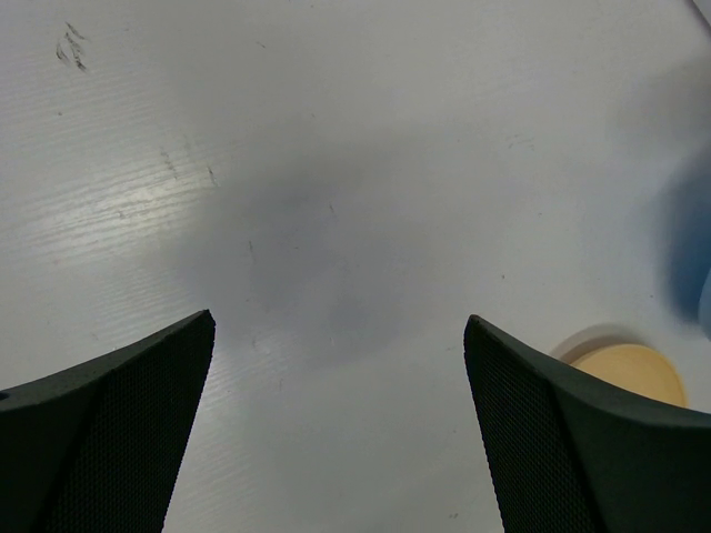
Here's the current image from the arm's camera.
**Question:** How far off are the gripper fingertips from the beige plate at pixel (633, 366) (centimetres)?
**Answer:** About 40 cm straight-line.

